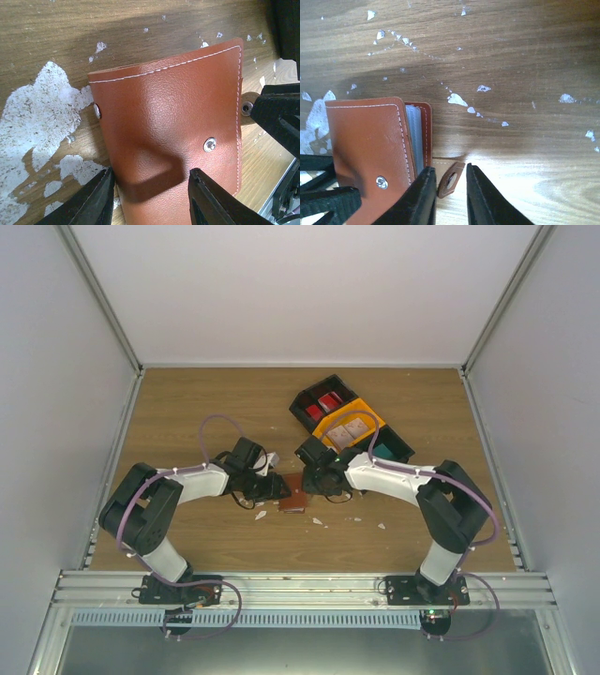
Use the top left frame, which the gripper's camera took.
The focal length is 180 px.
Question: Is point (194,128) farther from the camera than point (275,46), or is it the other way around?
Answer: point (275,46)

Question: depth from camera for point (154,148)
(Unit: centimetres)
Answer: ~8.3 centimeters

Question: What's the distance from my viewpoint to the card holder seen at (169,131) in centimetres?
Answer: ~8.4 centimeters

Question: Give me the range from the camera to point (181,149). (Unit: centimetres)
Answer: ~9.1 centimeters

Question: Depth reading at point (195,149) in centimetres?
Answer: ~9.6 centimeters

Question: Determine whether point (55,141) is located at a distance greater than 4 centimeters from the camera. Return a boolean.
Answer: true

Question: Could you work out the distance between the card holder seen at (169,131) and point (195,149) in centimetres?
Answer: ~2.1 centimeters

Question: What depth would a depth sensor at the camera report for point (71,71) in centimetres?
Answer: ~7.6 centimeters

